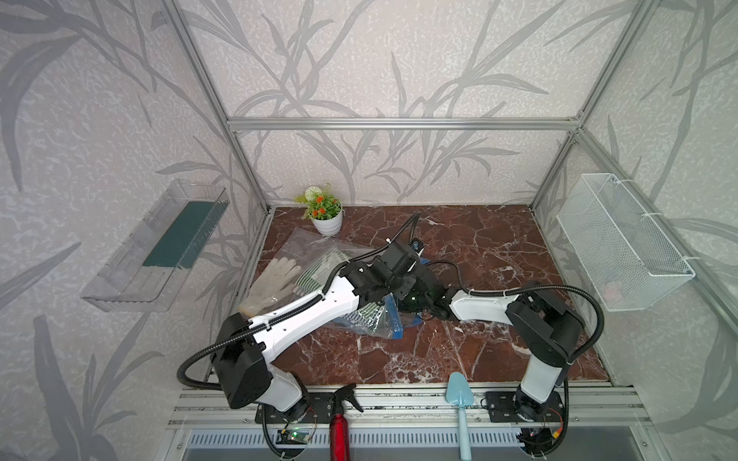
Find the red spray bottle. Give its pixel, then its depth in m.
(339, 429), 0.695 m
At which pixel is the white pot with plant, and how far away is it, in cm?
(324, 210), 100.6 cm
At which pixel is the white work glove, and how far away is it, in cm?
(279, 272), 101.6 cm
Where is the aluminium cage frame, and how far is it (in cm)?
(189, 411), 76.3 cm
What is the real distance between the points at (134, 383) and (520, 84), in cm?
130.0
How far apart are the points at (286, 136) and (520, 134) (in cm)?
84.0
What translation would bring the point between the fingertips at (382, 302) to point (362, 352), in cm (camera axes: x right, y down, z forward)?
-6.0, 13.9, -4.3
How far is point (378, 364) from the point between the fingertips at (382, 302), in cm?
17.7
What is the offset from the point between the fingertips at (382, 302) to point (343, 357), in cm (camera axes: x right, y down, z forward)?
-11.5, 15.0, -5.0
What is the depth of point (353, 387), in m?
0.780
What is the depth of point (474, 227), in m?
1.163
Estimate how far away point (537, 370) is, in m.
0.570
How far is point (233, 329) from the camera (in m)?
0.427
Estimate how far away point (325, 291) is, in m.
0.504
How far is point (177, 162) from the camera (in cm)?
76.6
